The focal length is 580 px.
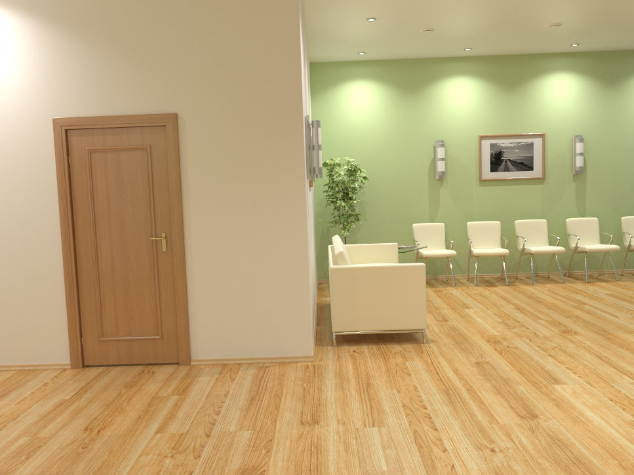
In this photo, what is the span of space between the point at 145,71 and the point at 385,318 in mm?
2986

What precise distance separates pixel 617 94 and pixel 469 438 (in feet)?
23.9

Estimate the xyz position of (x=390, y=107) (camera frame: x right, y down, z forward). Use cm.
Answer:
(111, -196, 879)

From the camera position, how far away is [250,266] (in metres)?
4.88

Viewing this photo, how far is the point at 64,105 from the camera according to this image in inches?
188

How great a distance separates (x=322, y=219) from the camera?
8.95 m

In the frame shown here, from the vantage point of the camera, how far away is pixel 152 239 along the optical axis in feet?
16.0

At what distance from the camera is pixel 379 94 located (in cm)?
877

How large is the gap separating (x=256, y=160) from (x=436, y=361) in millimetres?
2233

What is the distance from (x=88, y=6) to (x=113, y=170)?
133 cm

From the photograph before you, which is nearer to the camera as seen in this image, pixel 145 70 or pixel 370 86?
pixel 145 70

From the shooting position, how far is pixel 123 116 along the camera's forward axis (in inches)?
188

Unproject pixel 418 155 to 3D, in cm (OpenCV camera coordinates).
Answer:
(154, -125, 885)

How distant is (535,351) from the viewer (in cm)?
501

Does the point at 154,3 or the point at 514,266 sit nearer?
the point at 154,3

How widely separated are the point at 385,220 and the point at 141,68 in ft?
16.4

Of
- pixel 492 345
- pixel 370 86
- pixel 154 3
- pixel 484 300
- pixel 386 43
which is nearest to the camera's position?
pixel 154 3

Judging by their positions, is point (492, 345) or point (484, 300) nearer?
point (492, 345)

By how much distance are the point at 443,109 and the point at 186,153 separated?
16.8ft

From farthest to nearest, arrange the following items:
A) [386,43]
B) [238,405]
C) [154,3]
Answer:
[386,43], [154,3], [238,405]

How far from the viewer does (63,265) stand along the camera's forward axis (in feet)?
16.0

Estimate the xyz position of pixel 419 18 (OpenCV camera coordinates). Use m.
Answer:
(1.16, -2.49, 6.62)

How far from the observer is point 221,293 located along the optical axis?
193 inches
